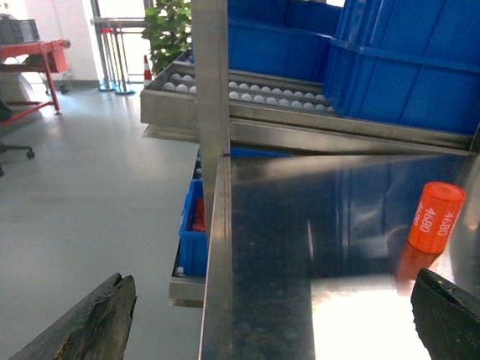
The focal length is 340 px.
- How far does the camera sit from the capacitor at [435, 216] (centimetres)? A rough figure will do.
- 41 cm
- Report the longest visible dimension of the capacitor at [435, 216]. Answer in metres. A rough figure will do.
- 0.09 m
